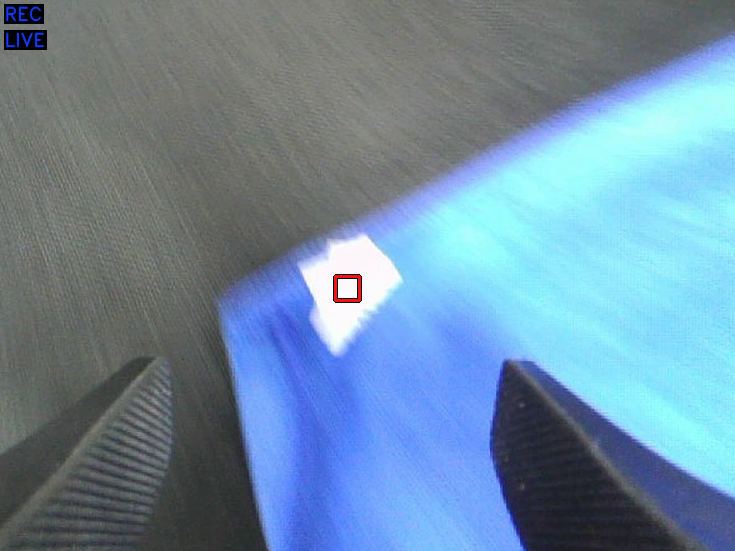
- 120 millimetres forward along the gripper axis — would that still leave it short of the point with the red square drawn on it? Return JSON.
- {"estimate": false}
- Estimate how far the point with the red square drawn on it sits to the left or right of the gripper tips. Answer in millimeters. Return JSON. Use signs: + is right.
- {"right_mm": 5}
